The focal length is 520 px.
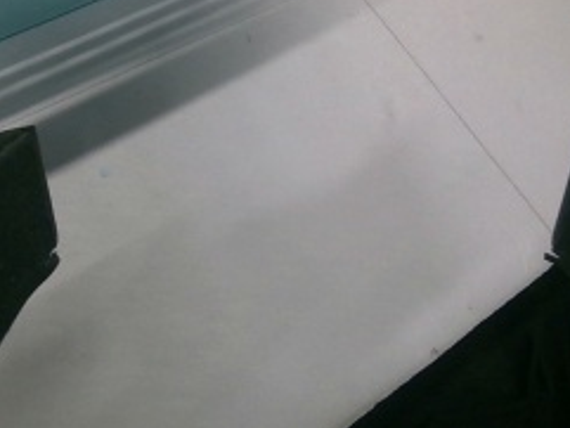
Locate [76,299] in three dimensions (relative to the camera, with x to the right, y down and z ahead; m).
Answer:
(-0.049, 0.020, 0.120)

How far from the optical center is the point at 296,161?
142mm

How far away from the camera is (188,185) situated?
0.134m

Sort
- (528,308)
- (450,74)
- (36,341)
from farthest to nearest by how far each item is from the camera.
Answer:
(450,74), (528,308), (36,341)

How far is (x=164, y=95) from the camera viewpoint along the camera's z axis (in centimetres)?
14.1

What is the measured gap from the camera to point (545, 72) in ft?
0.552

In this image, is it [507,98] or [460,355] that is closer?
[460,355]

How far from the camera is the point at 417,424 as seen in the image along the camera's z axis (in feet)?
0.407

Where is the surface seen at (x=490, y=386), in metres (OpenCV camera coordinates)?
(0.051, 0.043, 0.130)

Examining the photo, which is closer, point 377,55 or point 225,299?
point 225,299

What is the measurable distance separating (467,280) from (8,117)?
5.06 inches

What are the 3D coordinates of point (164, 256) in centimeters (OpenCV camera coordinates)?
(-3.0, 1.0, 12.7)

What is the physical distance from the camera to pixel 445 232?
0.143 m

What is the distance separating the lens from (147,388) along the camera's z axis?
11.7 cm

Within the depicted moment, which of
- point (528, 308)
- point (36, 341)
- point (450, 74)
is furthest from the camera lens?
point (450, 74)

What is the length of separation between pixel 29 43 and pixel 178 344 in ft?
0.301

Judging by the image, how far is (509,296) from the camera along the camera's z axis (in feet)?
0.460

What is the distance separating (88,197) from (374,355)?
0.268ft

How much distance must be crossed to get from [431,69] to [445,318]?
76 millimetres

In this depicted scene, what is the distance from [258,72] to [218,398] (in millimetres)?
89

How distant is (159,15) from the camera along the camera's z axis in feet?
0.487

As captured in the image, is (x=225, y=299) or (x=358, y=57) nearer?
(x=225, y=299)
